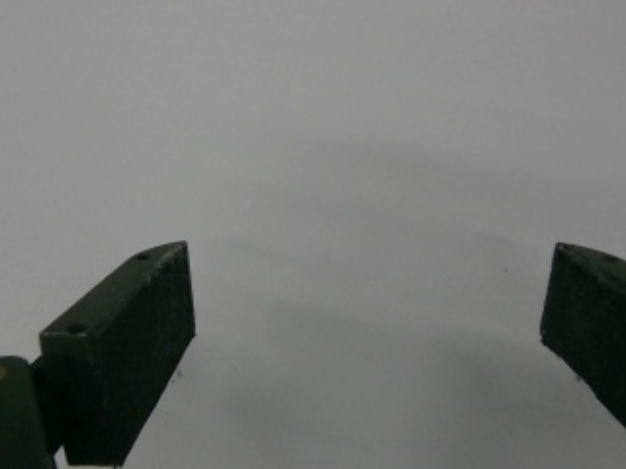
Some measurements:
### Quick one: depth of pixel (268, 417)?
A: 22.8 centimetres B: 5.5 centimetres C: 46.6 centimetres D: 11.2 centimetres
D

### I'm checking: pixel (253, 323) further than 20 centimetres from the camera?
A: Yes B: No
B

### Can you tell if pixel (413, 395) is closer to the camera than pixel (511, 157)?
A: Yes B: No
A

